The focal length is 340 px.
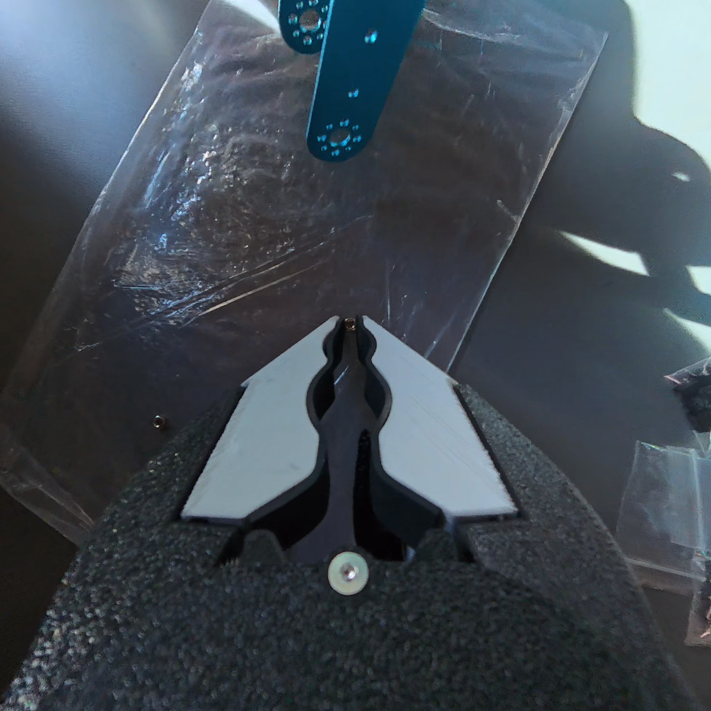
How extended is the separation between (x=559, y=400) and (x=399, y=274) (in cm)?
9.2

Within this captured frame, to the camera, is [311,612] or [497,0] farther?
[497,0]

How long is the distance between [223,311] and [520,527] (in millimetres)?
139

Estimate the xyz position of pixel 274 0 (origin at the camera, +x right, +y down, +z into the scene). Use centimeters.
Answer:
(-3.9, -16.8, 16.1)

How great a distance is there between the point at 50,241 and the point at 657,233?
0.912ft

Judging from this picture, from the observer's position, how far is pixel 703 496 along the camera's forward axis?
15.1 centimetres

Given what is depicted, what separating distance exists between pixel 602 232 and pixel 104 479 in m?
0.250

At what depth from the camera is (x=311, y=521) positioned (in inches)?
2.97

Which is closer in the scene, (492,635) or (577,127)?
(492,635)

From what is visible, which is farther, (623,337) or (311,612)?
(623,337)

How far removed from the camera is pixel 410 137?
15.9 cm

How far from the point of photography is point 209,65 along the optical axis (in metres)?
0.160

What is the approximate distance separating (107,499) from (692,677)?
0.263m

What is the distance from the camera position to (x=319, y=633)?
0.149 ft

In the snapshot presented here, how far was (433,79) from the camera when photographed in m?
0.161

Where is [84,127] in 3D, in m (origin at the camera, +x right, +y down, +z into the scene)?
(-0.127, -0.106, 0.158)

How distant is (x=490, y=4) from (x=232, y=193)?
151mm

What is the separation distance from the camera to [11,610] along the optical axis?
0.482 feet

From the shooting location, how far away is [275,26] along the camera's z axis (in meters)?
0.161

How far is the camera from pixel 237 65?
160mm

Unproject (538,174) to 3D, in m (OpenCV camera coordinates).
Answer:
(0.085, -0.084, 0.159)
